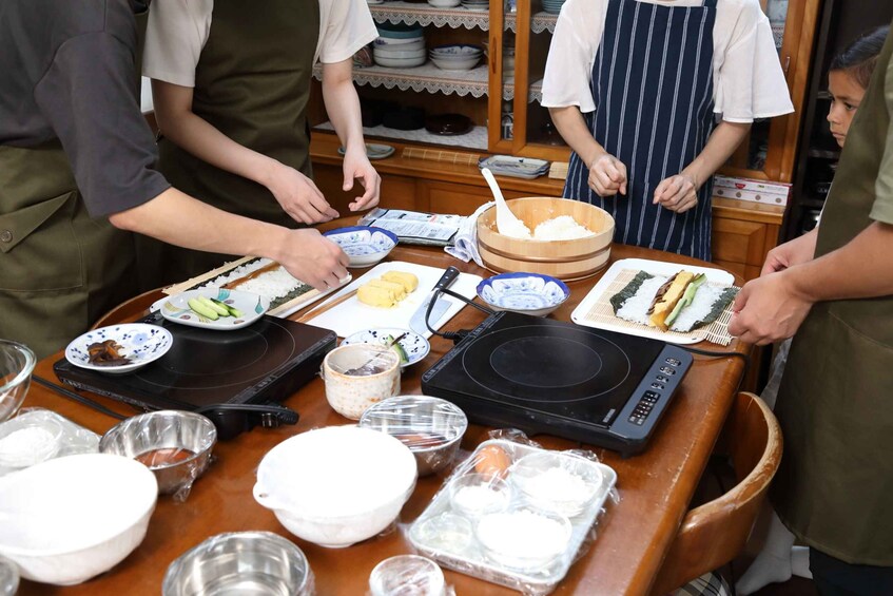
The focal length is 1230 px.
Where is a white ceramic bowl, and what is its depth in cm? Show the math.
Location: (336, 483)
Edges: (254, 492), (414, 475)
Span in the image = sqrt((414 - 254)^2 + (492 - 475)^2) = 161 px
True span: about 21.2 cm
Depth = focal length * true span / span in the image = 1230 * 21.2 / 161 = 162.0 cm
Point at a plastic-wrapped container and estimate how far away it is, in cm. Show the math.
Location: (518, 521)
Edges: (414, 546), (615, 483)
Span in the image = sqrt((615 - 414)^2 + (546 - 483)^2) = 211 px
True span: about 27.1 cm
Depth = focal length * true span / span in the image = 1230 * 27.1 / 211 = 158.0 cm
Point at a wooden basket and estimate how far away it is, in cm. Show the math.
Location: (547, 250)
Edges: (478, 239), (612, 239)
Span in the image = 612 - 478 = 134 px
True span: about 25.7 cm
Depth = focal length * true span / span in the image = 1230 * 25.7 / 134 = 235.9 cm
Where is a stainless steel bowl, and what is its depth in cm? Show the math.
Location: (166, 446)
Edges: (105, 434), (210, 456)
Span in the image = sqrt((210 - 105)^2 + (456 - 434)^2) = 107 px
True span: about 14.9 cm
Depth = focal length * true span / span in the image = 1230 * 14.9 / 107 = 171.3 cm
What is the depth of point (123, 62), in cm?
188.5
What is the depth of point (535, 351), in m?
1.931
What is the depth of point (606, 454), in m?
1.753
